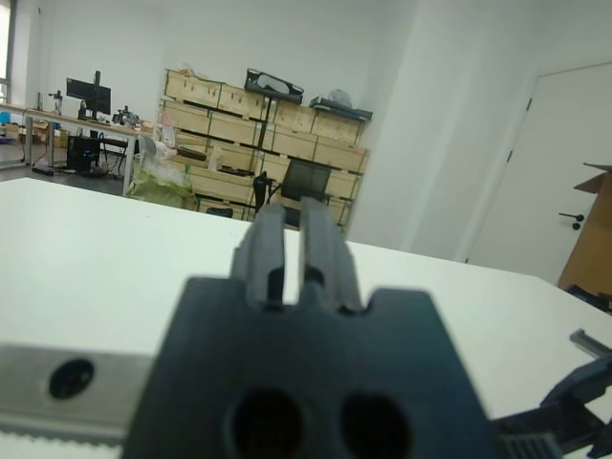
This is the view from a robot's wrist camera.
How far away does the surface at column 301, row 15 sit from the point where this was shot in metres? No need to be exact. Answer in JSON.
Answer:
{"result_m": 3.1}
Does the surface at column 40, row 45 sit beyond the 1.8 metres mark from the camera? Answer in JSON.
Answer:
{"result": true}
In the actual world, the surface at column 576, row 204 is how far from the surface at column 288, row 198 in metres? No need to be exact. Answer in JSON.
Answer:
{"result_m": 2.1}
Of the two, the surface at column 24, row 330 and the surface at column 414, row 130, which is closest to the camera? Answer in JSON.
Answer:
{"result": "surface at column 24, row 330"}
Report the depth value at the surface at column 576, row 204. Measure in metres. No need to be exact. Answer in JSON.
Answer:
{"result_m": 1.8}
Where along the depth axis is the surface at column 288, row 198, counting from the camera in metres? No need to be exact. Answer in JSON.
Answer:
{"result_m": 2.8}
depth of the surface at column 336, row 114
Measure in metres. No need to be exact. Answer in JSON.
Answer:
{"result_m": 3.0}
